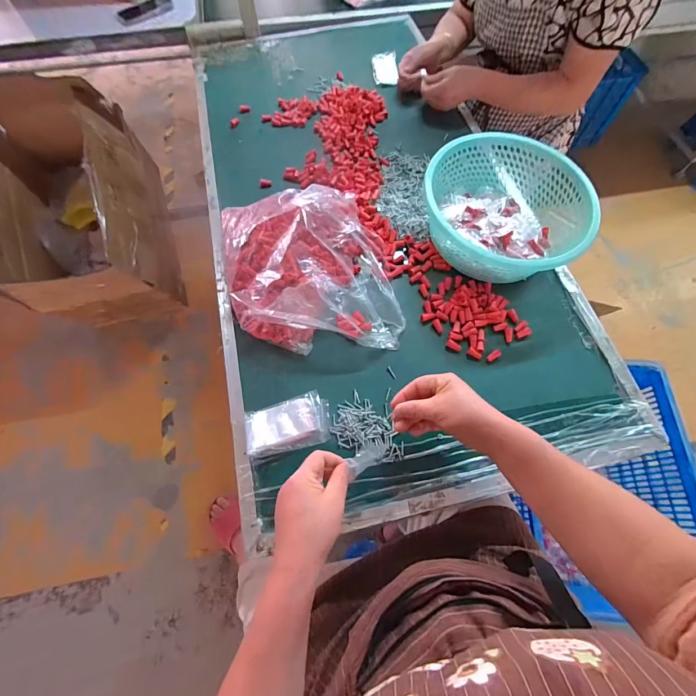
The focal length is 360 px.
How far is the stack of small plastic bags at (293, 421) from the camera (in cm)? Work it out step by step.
Edges: (245, 435), (329, 414)
Actual size ≈ 12.5 cm
Size in pixels = √((329 - 245)² + (435 - 414)²) = 87 px
Distance = focal length · actual size / size in pixels = 360 · 12.5 / 87 = 51.7 cm
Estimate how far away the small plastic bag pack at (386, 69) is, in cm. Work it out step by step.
Edges: (385, 52), (385, 86)
Actual size ≈ 8.2 cm
Size in pixels = 86 - 52 = 34 px
Distance = focal length · actual size / size in pixels = 360 · 8.2 / 34 = 86.8 cm
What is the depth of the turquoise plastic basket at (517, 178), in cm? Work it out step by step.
Edges: (426, 211), (601, 211)
Actual size ≈ 30.1 cm
Size in pixels = 601 - 426 = 175 px
Distance = focal length · actual size / size in pixels = 360 · 30.1 / 175 = 61.9 cm
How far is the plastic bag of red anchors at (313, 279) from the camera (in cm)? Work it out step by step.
Edges: (228, 292), (395, 293)
Actual size ≈ 27.4 cm
Size in pixels = √((395 - 228)² + (293 - 292)²) = 167 px
Distance = focal length · actual size / size in pixels = 360 · 27.4 / 167 = 59.1 cm
